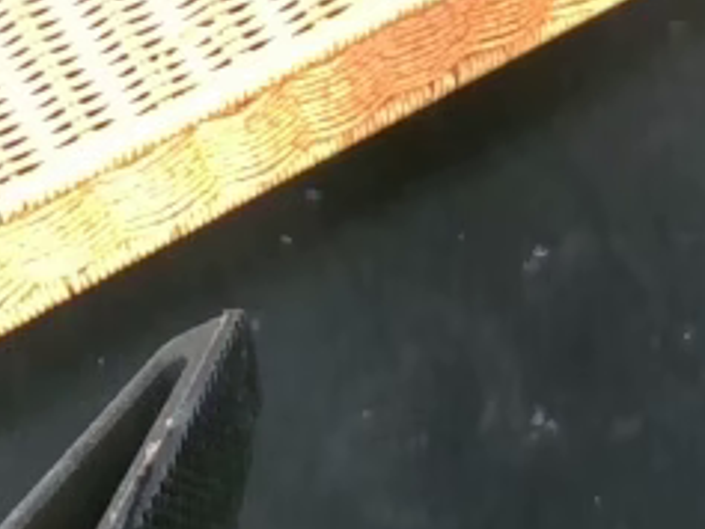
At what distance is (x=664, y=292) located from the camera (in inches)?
12.17

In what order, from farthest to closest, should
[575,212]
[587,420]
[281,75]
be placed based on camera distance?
[575,212]
[587,420]
[281,75]

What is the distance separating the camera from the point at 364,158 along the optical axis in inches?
13.30

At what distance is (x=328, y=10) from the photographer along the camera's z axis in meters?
0.347

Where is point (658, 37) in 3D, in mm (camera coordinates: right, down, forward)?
(110, -82, 339)

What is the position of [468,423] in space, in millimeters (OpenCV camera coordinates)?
(38, 51, 305)

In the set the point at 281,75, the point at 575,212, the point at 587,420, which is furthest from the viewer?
the point at 575,212

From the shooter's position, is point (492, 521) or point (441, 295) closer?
point (492, 521)

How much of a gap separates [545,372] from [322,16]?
0.474ft

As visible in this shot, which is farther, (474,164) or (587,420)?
(474,164)

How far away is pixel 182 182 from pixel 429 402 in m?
0.101

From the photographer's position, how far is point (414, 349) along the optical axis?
0.315m

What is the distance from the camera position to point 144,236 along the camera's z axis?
12.78 inches

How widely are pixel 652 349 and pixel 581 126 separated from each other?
83 mm

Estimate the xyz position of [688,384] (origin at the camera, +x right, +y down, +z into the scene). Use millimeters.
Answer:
(109, 39, 298)

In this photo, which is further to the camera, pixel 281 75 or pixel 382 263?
pixel 382 263

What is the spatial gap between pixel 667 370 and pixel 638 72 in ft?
0.354

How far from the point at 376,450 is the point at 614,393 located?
0.079m

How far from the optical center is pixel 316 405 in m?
0.313

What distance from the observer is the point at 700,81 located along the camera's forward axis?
33.2cm

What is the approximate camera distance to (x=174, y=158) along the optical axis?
292mm

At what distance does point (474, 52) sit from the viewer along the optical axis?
325 mm

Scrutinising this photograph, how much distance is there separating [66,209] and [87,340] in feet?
0.182
